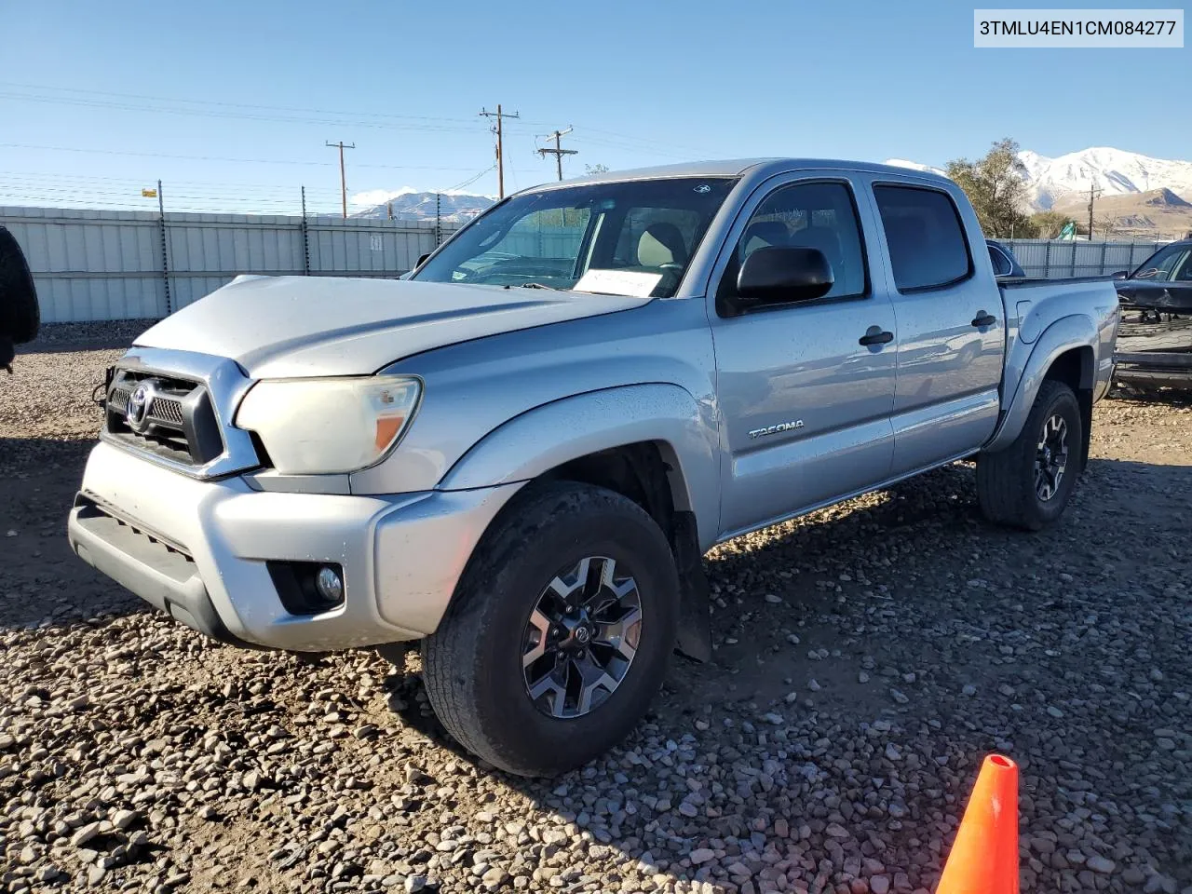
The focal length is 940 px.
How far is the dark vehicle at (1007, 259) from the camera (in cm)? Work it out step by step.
Opposite edges: (988, 239), (1012, 277)
Physical size ≈ 31.7 cm
Apparent size = √((1012 − 988)² + (277 − 239)²) = 45 px
Distance from the camera = focal length × physical size / apparent size = 940 × 31.7 / 45 = 662.2 cm
